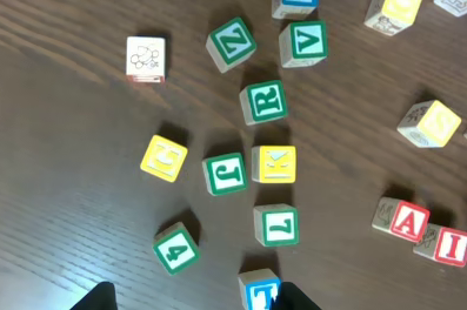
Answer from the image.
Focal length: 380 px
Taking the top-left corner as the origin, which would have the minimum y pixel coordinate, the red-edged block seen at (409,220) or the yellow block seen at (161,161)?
The yellow block
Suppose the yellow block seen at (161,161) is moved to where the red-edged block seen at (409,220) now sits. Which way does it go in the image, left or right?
Right
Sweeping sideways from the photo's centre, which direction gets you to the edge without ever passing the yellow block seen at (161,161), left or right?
Right
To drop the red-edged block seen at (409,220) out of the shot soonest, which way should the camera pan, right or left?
Left
